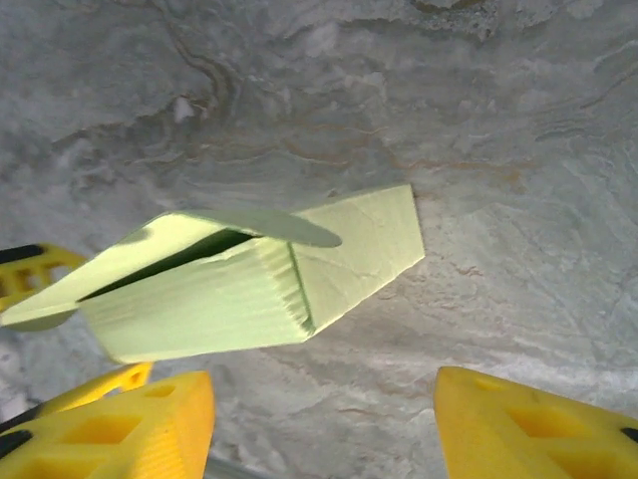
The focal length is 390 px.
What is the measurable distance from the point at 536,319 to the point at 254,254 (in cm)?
13.4

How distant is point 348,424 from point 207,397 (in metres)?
0.184

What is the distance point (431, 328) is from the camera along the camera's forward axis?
8.15 inches

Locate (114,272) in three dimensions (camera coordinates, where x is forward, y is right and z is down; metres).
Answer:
(0.156, -0.082, 0.013)

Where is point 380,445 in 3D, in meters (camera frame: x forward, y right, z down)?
(0.237, 0.038, 0.126)

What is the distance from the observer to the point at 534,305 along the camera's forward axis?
0.176m

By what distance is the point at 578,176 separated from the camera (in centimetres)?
15.9

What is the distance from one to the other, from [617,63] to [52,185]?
534 millimetres

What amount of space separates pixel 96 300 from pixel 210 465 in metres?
0.241

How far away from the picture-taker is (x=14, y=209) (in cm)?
55.2

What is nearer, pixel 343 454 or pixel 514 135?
pixel 514 135

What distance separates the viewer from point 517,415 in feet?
0.231

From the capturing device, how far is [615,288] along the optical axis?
0.157 meters

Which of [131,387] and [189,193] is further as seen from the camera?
[189,193]

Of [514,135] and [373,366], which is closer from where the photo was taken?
[514,135]

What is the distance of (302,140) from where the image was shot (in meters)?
0.239

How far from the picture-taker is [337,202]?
0.151 meters
